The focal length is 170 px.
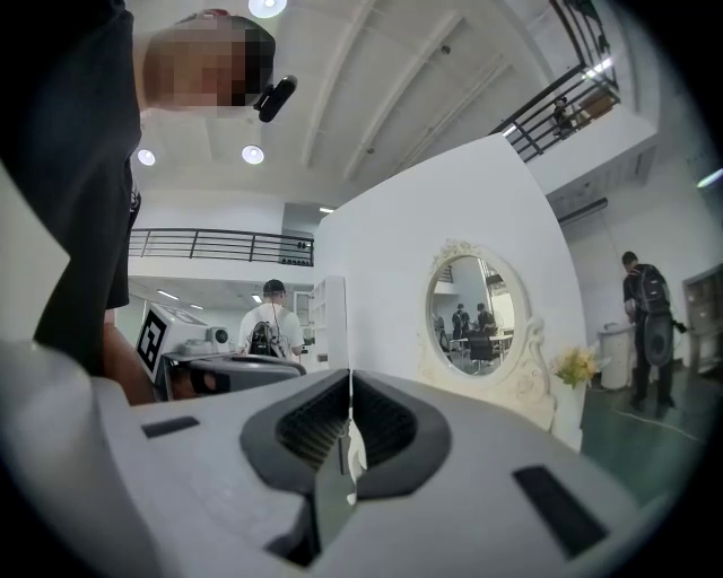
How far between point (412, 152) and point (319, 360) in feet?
17.784

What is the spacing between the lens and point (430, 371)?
860 millimetres

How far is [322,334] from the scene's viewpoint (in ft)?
7.239

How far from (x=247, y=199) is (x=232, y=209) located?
553mm

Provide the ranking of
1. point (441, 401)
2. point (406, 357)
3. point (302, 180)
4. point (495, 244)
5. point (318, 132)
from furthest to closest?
1. point (302, 180)
2. point (318, 132)
3. point (406, 357)
4. point (495, 244)
5. point (441, 401)

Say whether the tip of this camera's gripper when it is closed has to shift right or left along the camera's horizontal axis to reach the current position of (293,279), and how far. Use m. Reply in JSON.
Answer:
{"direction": "left", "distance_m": 1.446}

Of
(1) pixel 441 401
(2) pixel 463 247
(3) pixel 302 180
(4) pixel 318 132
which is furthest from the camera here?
(3) pixel 302 180

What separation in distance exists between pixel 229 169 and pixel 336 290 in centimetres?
508.7

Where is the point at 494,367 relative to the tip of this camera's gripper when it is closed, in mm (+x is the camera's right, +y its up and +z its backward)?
(592, -288, -470)

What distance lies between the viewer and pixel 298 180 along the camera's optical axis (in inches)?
177.14

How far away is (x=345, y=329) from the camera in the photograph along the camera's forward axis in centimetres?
209.9

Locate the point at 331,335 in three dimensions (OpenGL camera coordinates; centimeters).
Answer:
(-31.5, -58.9, -203.9)

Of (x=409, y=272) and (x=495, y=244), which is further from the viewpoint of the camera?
(x=409, y=272)

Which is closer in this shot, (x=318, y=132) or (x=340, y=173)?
(x=318, y=132)

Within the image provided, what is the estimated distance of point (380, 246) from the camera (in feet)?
4.892

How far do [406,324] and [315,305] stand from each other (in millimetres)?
1731

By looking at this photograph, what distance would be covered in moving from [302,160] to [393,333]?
5.214 m

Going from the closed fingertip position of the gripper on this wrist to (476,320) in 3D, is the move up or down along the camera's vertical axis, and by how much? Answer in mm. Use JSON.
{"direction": "down", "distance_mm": 101}

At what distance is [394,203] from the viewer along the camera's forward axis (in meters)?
1.317

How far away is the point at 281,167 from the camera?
4.264 metres

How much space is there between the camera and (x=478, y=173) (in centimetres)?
65.9

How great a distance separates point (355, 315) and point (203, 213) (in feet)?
15.935

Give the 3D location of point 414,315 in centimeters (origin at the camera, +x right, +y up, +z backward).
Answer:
(37.1, -18.1, -107.9)

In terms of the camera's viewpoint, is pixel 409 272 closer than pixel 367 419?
No

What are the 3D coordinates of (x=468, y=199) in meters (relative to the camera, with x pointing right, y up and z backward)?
(0.565, 0.452, -0.725)

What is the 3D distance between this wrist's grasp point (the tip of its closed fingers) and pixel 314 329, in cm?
261.8

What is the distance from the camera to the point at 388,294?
4.444 feet
